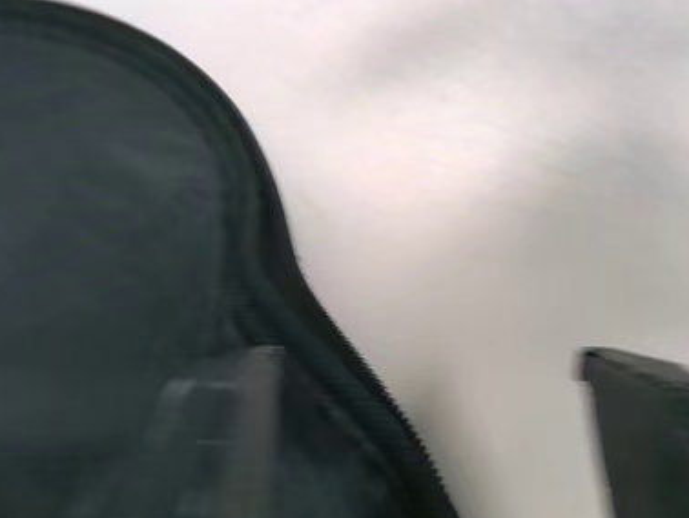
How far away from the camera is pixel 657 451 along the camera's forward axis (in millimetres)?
70

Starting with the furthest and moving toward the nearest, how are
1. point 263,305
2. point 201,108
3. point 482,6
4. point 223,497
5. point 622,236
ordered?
1. point 482,6
2. point 622,236
3. point 201,108
4. point 263,305
5. point 223,497

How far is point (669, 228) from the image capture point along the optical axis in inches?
8.42

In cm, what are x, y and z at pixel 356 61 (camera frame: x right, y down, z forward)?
(0.5, -7.4, 27.6)

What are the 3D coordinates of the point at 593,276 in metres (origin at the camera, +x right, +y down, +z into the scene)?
(0.067, 0.005, 0.192)

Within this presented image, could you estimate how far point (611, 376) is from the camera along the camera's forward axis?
0.085 meters

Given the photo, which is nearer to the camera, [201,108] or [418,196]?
[201,108]

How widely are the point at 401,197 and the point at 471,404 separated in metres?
0.077

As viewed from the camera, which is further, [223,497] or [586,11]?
[586,11]

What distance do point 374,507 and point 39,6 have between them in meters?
0.151

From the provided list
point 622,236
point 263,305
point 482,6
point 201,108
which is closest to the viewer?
point 263,305

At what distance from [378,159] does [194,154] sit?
0.245 feet

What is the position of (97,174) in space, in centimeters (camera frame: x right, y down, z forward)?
(-5.0, -1.7, 14.9)

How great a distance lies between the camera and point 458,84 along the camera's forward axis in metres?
0.271

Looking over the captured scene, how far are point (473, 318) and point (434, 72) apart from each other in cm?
13.4

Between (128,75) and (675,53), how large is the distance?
246mm

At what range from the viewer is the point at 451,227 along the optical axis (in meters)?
0.201

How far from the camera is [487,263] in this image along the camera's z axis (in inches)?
7.49

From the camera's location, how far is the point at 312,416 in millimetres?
123

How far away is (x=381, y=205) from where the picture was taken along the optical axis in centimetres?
20.6

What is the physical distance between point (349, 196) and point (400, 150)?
0.107 ft

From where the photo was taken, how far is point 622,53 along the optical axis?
310mm

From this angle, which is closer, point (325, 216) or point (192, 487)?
point (192, 487)
